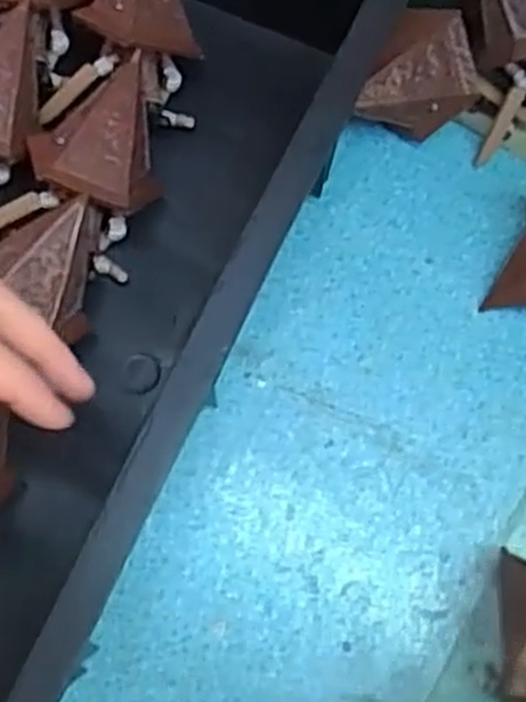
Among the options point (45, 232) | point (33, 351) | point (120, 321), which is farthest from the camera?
point (120, 321)

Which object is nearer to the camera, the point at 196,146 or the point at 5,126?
the point at 5,126

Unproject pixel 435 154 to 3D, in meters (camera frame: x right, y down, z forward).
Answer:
(0.092, -0.105, 0.465)

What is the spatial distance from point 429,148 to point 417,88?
0.046 metres

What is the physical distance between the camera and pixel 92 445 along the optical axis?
1.406 ft

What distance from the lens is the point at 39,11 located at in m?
0.442

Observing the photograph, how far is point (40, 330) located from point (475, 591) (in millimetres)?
241

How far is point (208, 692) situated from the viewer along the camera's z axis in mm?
409

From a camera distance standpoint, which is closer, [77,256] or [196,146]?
[77,256]

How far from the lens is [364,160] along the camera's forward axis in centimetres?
46.8

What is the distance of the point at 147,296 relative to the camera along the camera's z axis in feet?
1.449

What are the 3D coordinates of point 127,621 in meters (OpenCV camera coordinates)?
(-0.063, 0.125, 0.415)

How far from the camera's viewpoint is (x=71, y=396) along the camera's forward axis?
1.023 ft

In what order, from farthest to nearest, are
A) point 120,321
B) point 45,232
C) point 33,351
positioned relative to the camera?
point 120,321
point 45,232
point 33,351

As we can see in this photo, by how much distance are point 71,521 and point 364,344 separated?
6.58 inches

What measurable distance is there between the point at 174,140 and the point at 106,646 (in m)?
0.258

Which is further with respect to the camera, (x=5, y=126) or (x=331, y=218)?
(x=331, y=218)

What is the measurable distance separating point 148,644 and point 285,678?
6.5 centimetres

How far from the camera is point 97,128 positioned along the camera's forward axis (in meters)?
0.409

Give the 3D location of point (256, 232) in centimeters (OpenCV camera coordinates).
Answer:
(-0.3, -4.9, 36.3)

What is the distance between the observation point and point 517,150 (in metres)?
0.471

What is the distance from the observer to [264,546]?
424mm

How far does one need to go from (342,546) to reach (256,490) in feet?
0.161
